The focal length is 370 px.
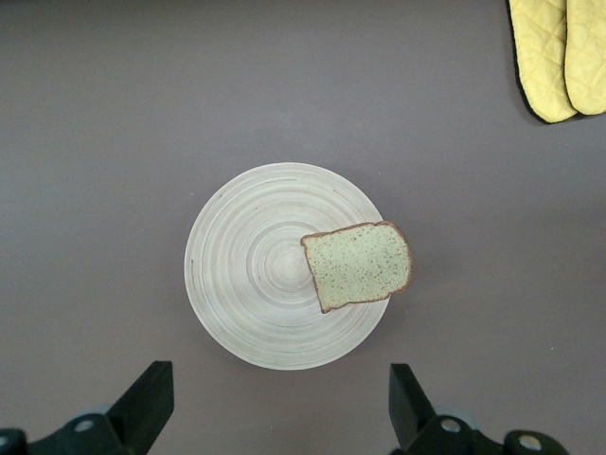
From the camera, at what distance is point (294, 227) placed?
539mm

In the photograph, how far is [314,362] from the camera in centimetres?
53.1

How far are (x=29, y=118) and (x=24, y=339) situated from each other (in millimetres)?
339

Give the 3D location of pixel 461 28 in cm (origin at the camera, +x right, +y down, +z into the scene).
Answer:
(22.2, -28.9, 52.0)

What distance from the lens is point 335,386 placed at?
57.5cm

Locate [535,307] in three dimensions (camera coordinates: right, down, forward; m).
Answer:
(0.351, 0.116, 0.557)

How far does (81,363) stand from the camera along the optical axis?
573mm

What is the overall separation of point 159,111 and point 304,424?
529mm

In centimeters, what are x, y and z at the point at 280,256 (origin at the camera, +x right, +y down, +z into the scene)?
(-3.7, 3.7, 54.6)

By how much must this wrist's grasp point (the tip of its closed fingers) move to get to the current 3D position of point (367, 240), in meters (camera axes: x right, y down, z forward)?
(0.095, -0.050, 0.337)

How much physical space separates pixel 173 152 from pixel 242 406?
1.337 feet

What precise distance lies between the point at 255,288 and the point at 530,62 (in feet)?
1.660

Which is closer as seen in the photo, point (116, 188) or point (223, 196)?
point (223, 196)

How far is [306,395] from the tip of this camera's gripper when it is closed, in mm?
457

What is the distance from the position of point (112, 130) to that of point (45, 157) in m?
0.109

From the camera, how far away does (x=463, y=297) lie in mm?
558

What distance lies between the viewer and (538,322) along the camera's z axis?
1.835ft

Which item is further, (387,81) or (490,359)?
(490,359)

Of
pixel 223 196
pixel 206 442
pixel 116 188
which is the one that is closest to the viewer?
pixel 223 196

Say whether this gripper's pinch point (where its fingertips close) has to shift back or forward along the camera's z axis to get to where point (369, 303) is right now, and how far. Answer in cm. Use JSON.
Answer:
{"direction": "forward", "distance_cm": 36.2}

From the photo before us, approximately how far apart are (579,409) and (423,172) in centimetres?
44.8

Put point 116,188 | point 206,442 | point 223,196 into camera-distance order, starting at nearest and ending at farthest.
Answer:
1. point 223,196
2. point 116,188
3. point 206,442

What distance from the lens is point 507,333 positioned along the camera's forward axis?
1.843 feet

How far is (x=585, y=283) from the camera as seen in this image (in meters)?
0.552

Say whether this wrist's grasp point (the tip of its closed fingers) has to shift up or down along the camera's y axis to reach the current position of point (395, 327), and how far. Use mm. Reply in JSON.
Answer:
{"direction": "down", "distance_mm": 85}

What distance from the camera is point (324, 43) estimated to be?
524mm
